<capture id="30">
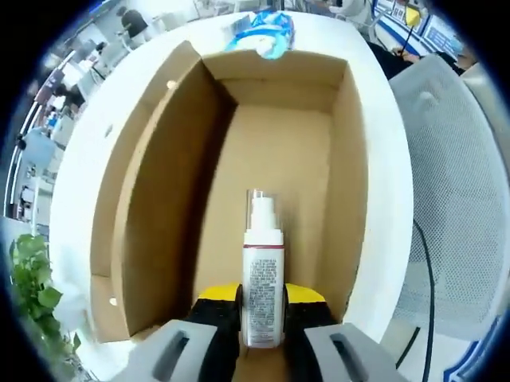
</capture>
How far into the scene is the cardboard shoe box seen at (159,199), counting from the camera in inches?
approx. 4.9 inches

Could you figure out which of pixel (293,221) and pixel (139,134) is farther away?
pixel (139,134)

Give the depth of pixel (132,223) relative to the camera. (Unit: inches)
approx. 3.9 inches

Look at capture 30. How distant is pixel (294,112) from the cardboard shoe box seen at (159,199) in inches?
approx. 7.3 inches

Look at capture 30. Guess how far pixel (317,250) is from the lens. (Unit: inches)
approx. 6.3 inches

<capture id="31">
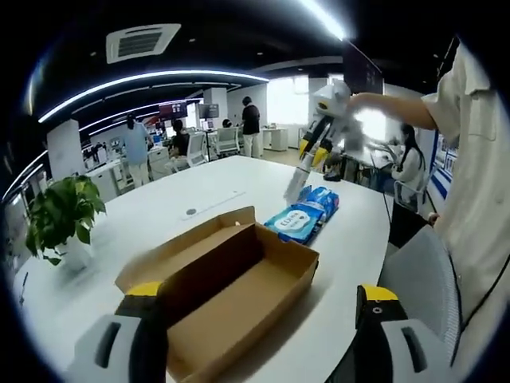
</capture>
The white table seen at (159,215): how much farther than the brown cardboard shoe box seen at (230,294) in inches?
approx. 10.2 inches

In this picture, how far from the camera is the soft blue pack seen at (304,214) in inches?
approx. 18.4 inches

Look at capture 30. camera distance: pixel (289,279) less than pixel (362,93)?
yes

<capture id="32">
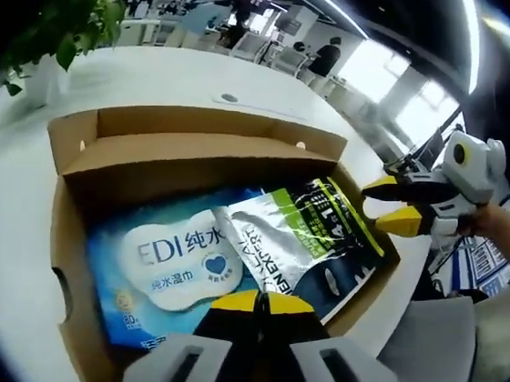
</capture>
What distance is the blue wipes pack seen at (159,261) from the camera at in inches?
approx. 4.9 inches

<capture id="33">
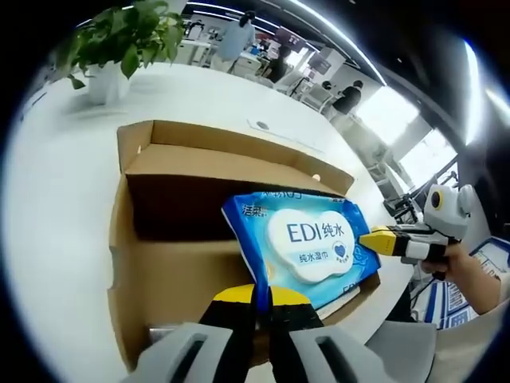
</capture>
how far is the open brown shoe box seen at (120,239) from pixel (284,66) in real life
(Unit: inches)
approx. 101.4 inches

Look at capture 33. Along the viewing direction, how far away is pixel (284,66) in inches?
approx. 66.2 inches

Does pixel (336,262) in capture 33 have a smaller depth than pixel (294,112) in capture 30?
yes

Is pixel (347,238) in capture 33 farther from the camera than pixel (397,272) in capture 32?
no

